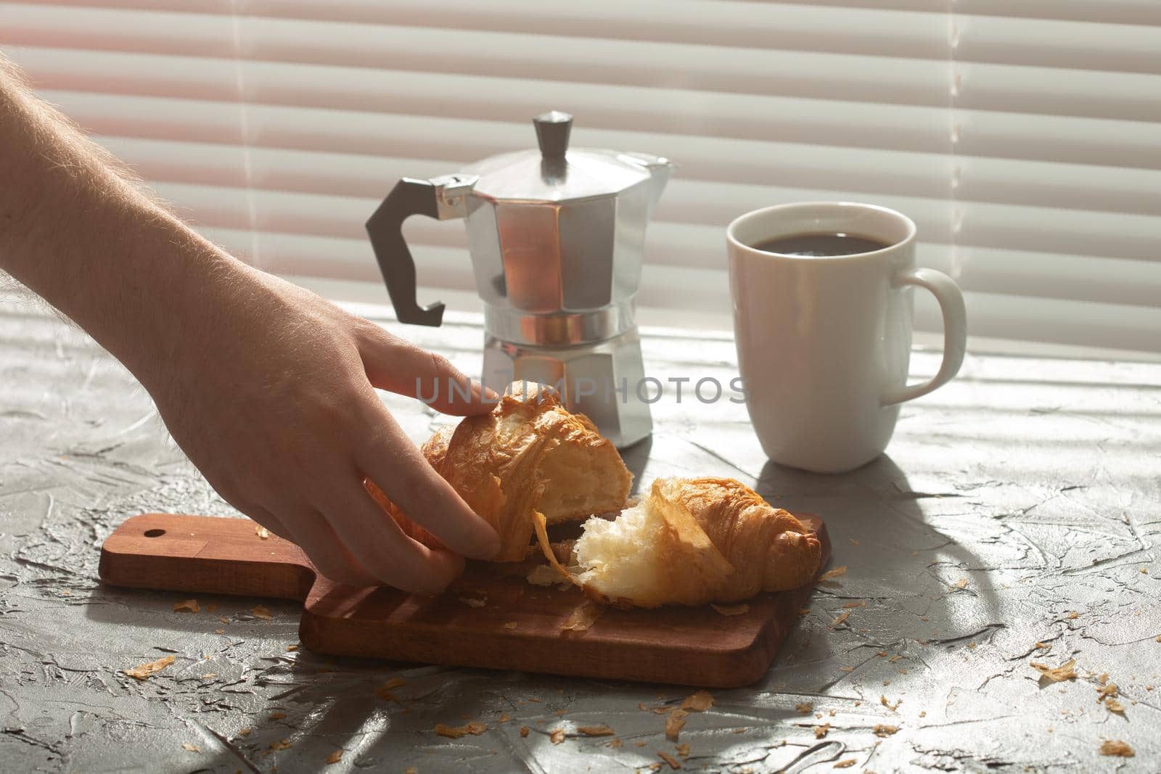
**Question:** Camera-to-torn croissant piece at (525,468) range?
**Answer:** ~713 mm

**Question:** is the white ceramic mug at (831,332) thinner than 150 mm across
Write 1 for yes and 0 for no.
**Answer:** 1

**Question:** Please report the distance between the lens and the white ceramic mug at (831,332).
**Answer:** ~771 mm

